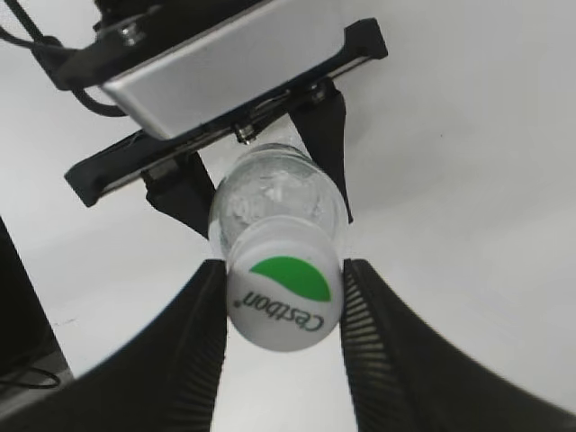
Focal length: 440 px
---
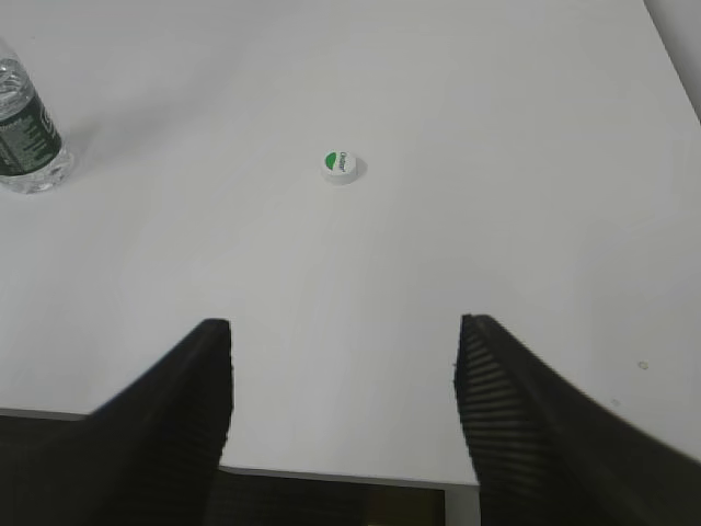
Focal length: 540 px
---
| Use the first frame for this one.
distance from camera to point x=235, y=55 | 0.13 metres |
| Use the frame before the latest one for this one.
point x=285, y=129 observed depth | 0.30 metres |
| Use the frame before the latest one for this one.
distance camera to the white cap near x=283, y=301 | 0.12 metres |
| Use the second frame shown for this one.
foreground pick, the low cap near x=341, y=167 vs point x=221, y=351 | point x=221, y=351 |
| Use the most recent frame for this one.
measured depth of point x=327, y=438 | 0.33 metres |
